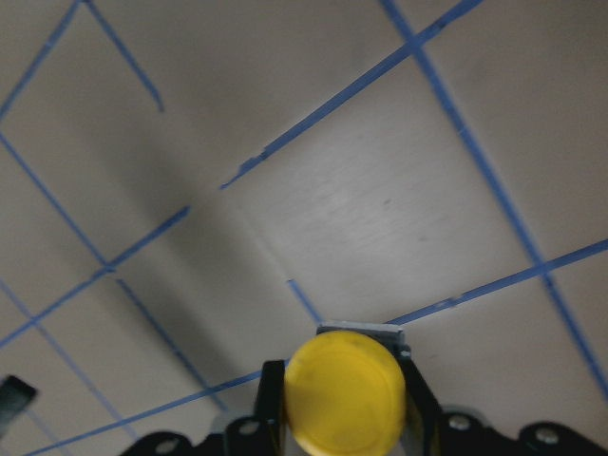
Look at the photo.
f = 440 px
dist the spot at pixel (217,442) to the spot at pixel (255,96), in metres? around 0.375 metres
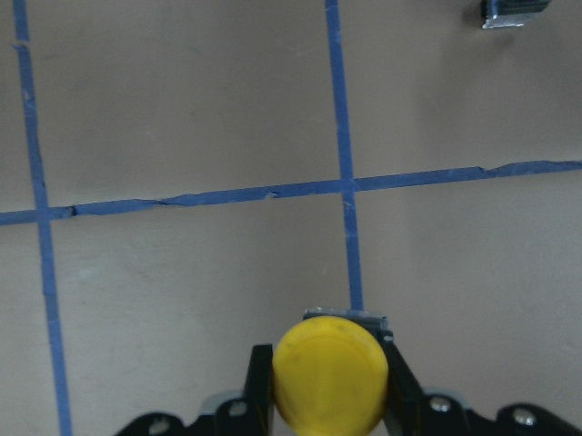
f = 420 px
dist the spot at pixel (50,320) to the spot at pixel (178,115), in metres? around 0.191 metres
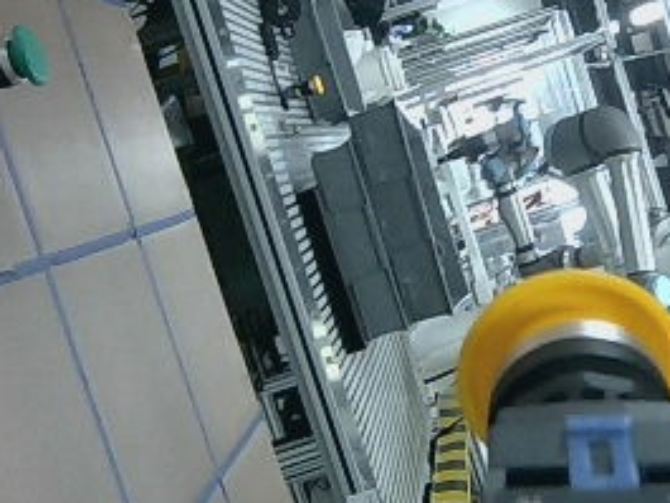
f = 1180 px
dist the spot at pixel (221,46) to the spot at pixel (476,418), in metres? around 1.659 metres
